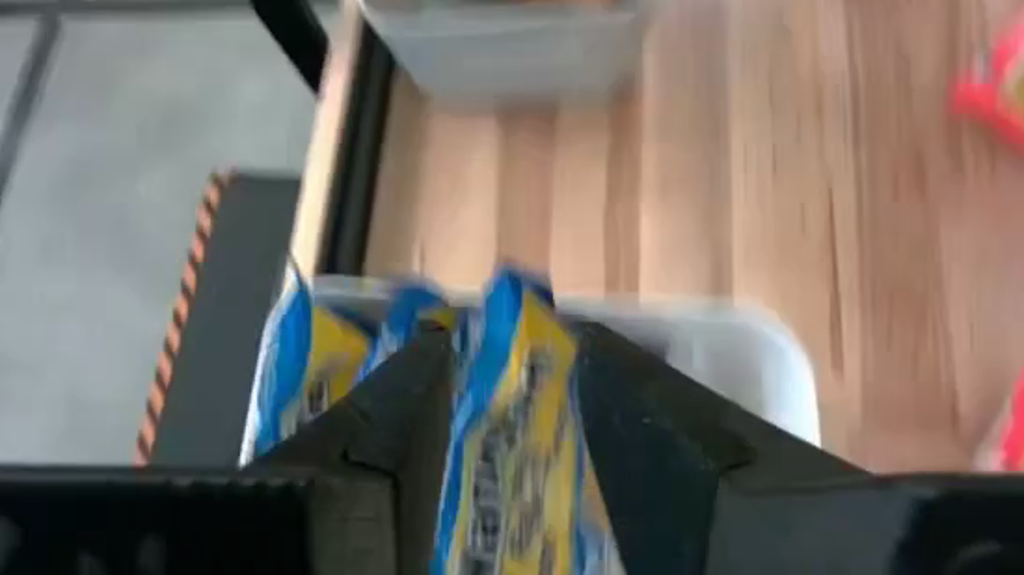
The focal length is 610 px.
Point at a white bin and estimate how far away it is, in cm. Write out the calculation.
Pixel: (486, 53)
Edges: (362, 5), (654, 5)
Apparent size = 654 - 362 = 292 px
True size ~ 13.0 cm
Depth = focal length * true size / apparent size = 610 * 13.0 / 292 = 27.2 cm
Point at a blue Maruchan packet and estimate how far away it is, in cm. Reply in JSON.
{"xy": [524, 520], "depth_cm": 18.3}
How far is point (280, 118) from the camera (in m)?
1.383
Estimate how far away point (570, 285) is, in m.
0.294
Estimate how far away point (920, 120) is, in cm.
28.6
